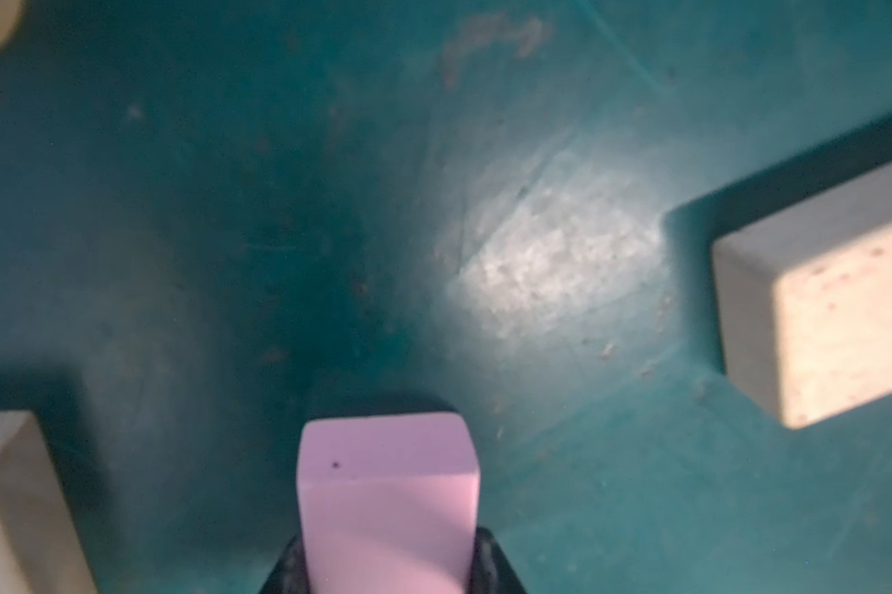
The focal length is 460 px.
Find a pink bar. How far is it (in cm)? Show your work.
Location: (388, 472)
Edges: (303, 535), (473, 535)
Apparent size = 473 − 303 = 170 px
Physical size ≈ 2.9 cm
Distance from the camera = focal length × physical size / apparent size = 460 × 2.9 / 170 = 7.8 cm
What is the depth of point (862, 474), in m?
0.102
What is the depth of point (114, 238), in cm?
6.9
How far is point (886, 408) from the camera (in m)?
0.094
